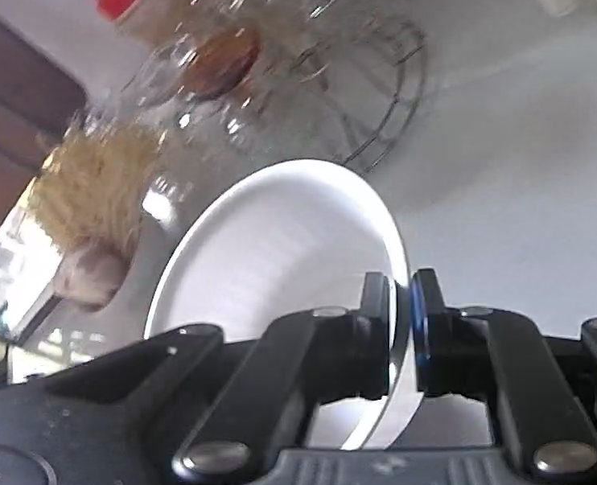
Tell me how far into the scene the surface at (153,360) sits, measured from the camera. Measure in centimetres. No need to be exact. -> 9 centimetres.
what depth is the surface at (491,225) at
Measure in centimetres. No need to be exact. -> 34 centimetres.
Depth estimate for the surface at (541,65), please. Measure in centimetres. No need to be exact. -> 35 centimetres.
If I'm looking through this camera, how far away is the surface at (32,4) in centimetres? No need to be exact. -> 56 centimetres.
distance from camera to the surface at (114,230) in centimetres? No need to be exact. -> 48 centimetres.
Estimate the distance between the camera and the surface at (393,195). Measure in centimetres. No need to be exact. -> 40 centimetres.
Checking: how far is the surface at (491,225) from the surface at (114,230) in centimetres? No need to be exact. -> 30 centimetres.
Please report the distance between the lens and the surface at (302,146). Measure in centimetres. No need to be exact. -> 40 centimetres.
